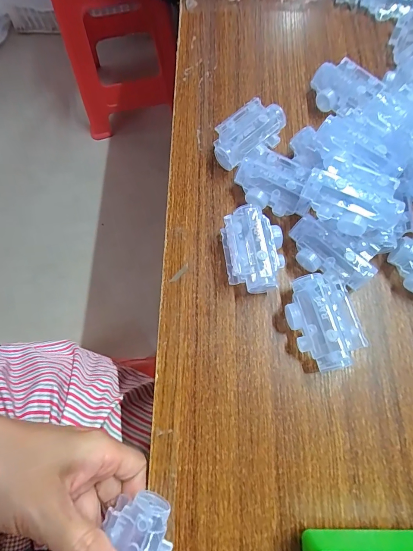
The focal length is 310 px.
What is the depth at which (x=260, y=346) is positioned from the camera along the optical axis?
24.5 cm

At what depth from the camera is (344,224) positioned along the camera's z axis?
229 millimetres

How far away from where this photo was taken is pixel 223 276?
0.859 ft

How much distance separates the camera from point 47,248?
3.391 ft

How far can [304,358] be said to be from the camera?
9.55 inches

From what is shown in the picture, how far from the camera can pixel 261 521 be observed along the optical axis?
210 mm

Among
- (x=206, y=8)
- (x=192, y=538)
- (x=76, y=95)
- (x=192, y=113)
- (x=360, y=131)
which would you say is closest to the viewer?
(x=192, y=538)

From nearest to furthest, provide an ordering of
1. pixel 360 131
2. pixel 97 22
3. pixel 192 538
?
pixel 192 538, pixel 360 131, pixel 97 22

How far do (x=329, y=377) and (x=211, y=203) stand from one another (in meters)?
0.174

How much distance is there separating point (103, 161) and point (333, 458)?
1167 millimetres

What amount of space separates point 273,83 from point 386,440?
0.337 metres

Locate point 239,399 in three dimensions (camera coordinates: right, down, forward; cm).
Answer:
(2.5, 9.3, 23.3)

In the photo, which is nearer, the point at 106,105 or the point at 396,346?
the point at 396,346

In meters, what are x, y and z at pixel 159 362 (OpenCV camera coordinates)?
(-0.036, 0.067, 0.241)

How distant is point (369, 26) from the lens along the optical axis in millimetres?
346

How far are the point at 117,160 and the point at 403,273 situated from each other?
1.052m

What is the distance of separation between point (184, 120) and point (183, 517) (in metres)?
0.331

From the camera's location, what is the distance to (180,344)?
0.246 metres

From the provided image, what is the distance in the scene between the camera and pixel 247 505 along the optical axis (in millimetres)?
213

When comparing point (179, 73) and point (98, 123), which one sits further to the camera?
point (98, 123)

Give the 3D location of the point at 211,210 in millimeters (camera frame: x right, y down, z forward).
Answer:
(5, -58, 280)

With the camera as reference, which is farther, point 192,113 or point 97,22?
point 97,22

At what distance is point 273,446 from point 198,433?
54 mm
